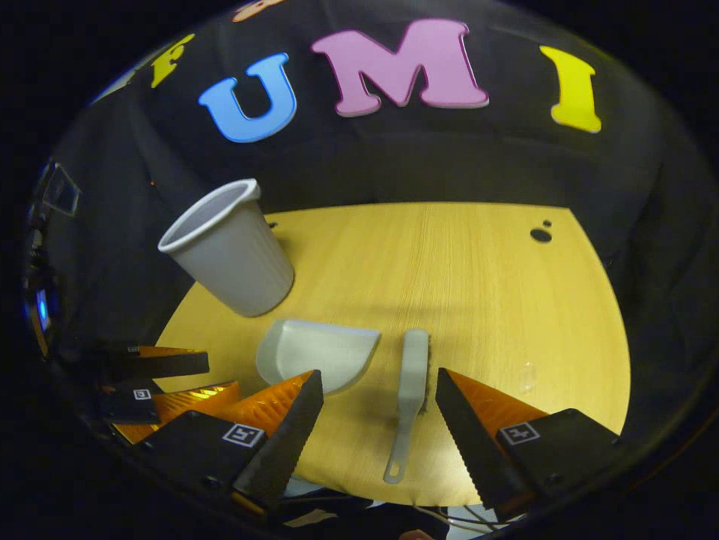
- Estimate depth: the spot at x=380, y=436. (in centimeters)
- 25.4 centimeters
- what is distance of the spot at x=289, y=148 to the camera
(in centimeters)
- 57.3 centimeters
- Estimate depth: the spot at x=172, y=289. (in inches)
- 26.8 inches
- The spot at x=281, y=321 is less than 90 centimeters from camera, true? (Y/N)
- Y
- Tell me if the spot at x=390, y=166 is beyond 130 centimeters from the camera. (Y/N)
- N
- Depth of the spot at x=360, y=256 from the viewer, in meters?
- 0.545 meters
